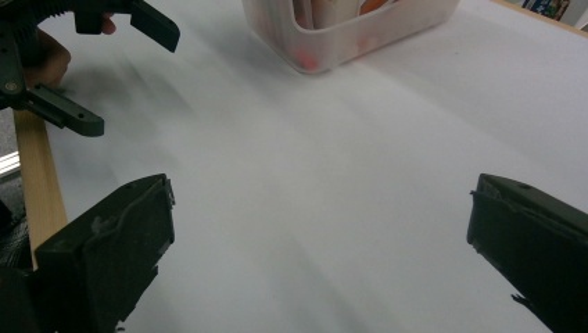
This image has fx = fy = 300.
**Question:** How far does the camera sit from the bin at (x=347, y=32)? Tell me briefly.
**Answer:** The estimated depth of the bin at (x=347, y=32) from the camera is 10.3 in.

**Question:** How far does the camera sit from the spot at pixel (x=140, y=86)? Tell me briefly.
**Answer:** The estimated depth of the spot at pixel (x=140, y=86) from the camera is 11.2 in.

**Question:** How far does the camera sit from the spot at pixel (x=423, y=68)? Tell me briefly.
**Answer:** The estimated depth of the spot at pixel (x=423, y=68) from the camera is 11.6 in.

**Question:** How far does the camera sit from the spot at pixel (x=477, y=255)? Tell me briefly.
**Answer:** The estimated depth of the spot at pixel (x=477, y=255) from the camera is 7.1 in.

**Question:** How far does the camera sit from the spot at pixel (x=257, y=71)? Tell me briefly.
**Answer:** The estimated depth of the spot at pixel (x=257, y=71) from the camera is 11.6 in.

